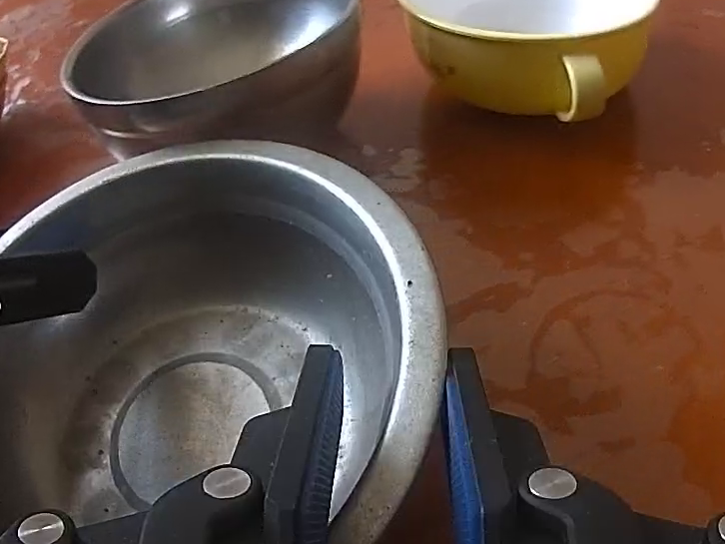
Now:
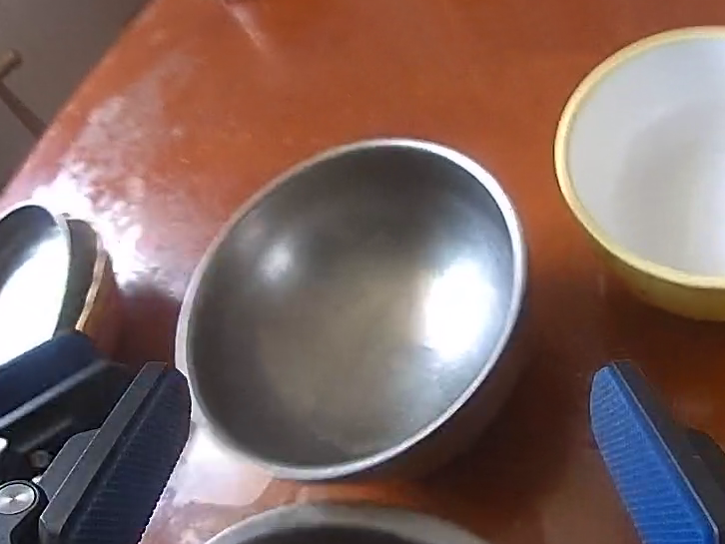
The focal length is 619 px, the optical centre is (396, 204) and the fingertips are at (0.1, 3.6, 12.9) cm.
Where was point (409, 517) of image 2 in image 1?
[243, 145]
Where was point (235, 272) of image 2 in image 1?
[120, 24]
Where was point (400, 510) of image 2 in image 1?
[235, 143]
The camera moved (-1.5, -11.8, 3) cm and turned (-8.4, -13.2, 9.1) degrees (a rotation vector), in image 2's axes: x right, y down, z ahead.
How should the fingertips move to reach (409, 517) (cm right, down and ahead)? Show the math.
In image 1: (243, 145)
Lens distortion: large, but it mostly cancels out here
Corrected for the turn = (243, 145) rotated by (8.4, 13.2, -9.1) degrees = (372, 69)
Shift in y = 69 - 517 = -448 px
Pixels from centre = 69 - 204 = -135 px
Depth = (focal length * move down - pixels from centre * move ahead) / shift = (619 * (-11.8) - (-135) * 3) / (-448) = (-7304.2 - (-405)) / (-448) = -6899.2 / (-448) = 15.4 cm
Right of the camera ~ 0.4 cm
Down from the camera ~ 8.6 cm
Offset = (right, down, depth) - fingertips = (0.4, 8.6, 15.4) - (0.1, 3.6, 12.9) = (0.3, 5.0, 2.5) cm
Between the fingers? no
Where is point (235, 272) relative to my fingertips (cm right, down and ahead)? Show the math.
In image 1: (120, 24)
Lens distortion: large, but it mostly cancels out here
Corrected for the turn = (120, 24) rotated by (8.4, 13.2, -9.1) degrees = (238, -26)
Shift in y = -26 - 272 = -298 px
Pixels from centre = -26 - 204 = -230 px
Depth = (focal length * move down - pixels from centre * move ahead) / shift = (619 * (-11.8) - (-230) * 3) / (-298) = (-7304.2 - (-690)) / (-298) = -6614.2 / (-298) = 22.2 cm
Right of the camera ~ -6.0 cm
Down from the camera ~ 2.5 cm
Offset = (right, down, depth) - fingertips = (-6.0, 2.5, 22.2) - (0.1, 3.6, 12.9) = (-6.1, -1.1, 9.3) cm
Between the fingers? no
